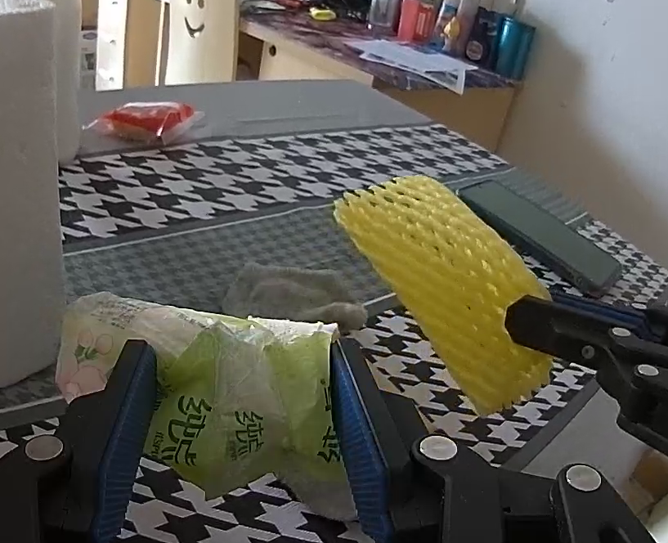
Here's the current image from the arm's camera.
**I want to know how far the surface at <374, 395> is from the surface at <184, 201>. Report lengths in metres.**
0.284

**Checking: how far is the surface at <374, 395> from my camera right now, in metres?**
0.099

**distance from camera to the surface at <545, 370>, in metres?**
0.189

